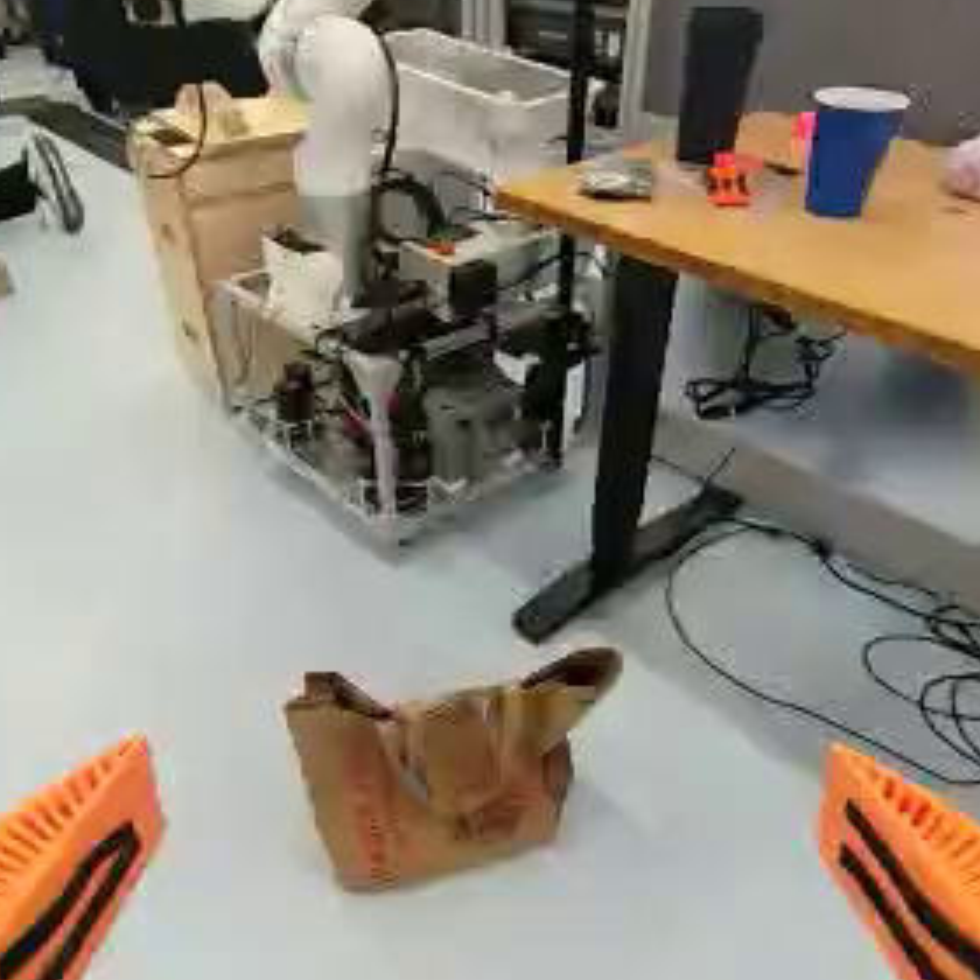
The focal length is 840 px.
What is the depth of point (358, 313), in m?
1.352
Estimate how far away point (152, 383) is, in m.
2.071
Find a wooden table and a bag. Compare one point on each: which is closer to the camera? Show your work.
Wooden table: at (929, 309), depth ≈ 73.7 cm
Bag: at (439, 789), depth ≈ 97.6 cm
Compare the depths: 73.7 < 97.6
Answer: wooden table
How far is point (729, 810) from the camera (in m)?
1.149
